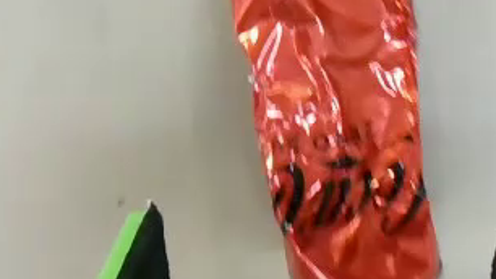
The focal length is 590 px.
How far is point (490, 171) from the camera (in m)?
0.219
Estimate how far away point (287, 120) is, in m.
0.169
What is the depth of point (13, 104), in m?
0.210
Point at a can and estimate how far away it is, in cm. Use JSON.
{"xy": [334, 122], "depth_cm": 16.9}
